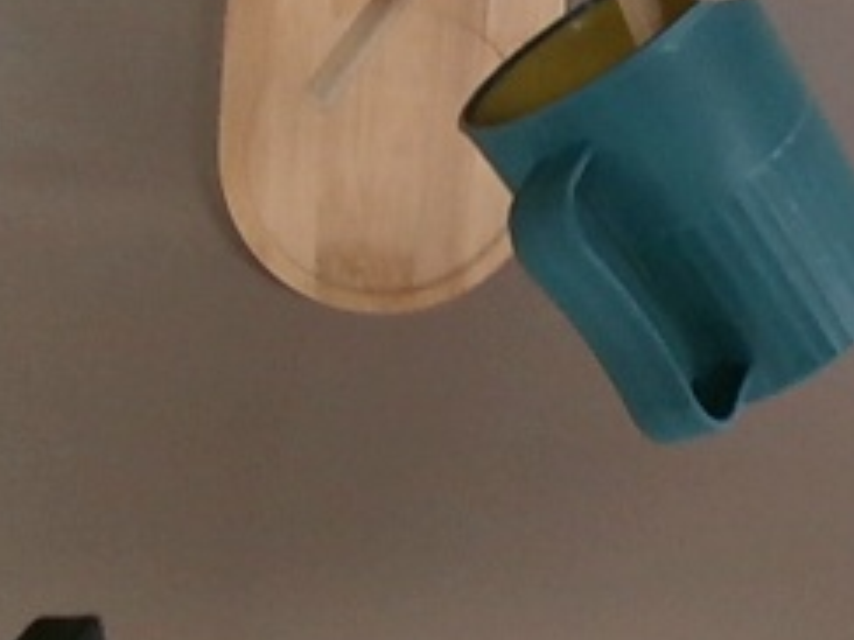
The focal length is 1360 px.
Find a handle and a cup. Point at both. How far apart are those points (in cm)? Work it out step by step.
Handle: at (586, 281), depth ≈ 31.1 cm
Cup: at (694, 218), depth ≈ 31.5 cm
Offset across the image ≈ 2.9 cm
Depth offset = 31.5 − 31.1 = 0.4 cm
Total distance = √(offset across the image² + depth offset²) = √(2.9² + 0.4²) = 2.9 cm
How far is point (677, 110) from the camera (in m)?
0.306
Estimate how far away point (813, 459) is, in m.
0.681
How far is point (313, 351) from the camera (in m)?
0.575
